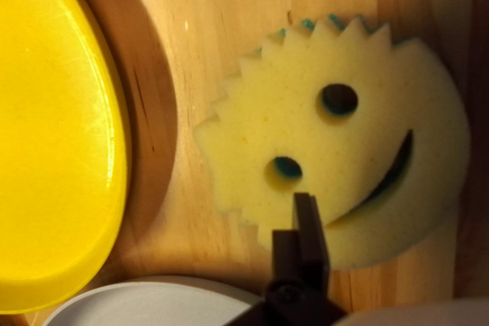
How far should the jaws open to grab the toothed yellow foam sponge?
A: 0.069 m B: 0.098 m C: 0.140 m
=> B
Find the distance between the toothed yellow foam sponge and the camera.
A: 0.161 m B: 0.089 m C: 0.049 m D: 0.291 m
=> A
